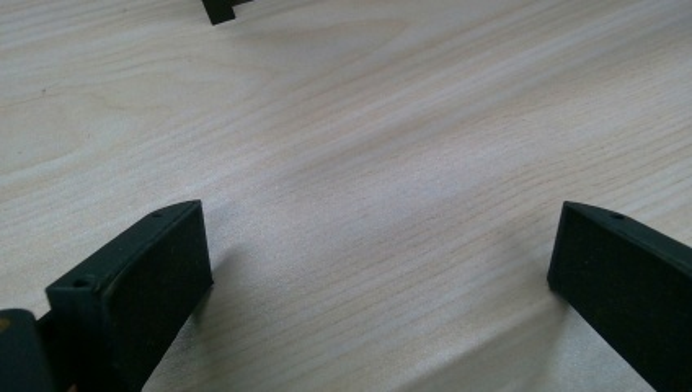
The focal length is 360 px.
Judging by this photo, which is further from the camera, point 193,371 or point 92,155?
point 92,155

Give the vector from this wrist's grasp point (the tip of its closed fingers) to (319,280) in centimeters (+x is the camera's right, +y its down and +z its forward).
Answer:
(-1.9, 2.1, 0.8)

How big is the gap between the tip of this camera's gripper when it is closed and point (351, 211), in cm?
2.1

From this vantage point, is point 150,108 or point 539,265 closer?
point 539,265

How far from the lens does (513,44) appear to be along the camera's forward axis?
17.4 cm

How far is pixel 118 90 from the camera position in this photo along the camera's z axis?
0.160 metres

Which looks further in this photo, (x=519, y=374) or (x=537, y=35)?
(x=537, y=35)

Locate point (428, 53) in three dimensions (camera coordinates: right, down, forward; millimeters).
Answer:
(40, -69, 170)

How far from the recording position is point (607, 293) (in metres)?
0.078

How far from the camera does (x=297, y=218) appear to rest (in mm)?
132

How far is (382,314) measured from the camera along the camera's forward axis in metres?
0.117

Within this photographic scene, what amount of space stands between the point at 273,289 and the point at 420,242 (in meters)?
0.054

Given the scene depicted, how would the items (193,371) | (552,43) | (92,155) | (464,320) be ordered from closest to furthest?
(193,371) < (464,320) < (92,155) < (552,43)

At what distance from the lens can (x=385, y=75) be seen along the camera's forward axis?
6.45 inches

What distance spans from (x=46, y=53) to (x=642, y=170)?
0.896ft

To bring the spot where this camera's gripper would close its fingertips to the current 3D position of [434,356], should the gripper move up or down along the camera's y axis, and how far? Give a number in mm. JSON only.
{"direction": "down", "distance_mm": 43}

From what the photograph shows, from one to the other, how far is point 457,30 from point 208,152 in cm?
13.5

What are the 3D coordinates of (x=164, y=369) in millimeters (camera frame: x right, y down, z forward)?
(-46, 44, 89)

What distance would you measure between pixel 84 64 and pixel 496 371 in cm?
21.6

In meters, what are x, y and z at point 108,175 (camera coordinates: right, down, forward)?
(-0.095, -0.008, 0.140)

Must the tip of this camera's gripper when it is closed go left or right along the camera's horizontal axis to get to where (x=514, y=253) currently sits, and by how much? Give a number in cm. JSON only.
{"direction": "right", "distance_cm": 5.1}

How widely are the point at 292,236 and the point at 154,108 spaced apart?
88mm

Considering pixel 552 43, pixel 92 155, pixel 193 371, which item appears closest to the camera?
pixel 193 371

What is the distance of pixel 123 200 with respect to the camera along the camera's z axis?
0.135 metres

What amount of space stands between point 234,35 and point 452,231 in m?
0.141

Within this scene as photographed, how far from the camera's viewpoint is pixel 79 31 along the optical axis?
0.177 meters

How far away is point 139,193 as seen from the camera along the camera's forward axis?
0.136 m
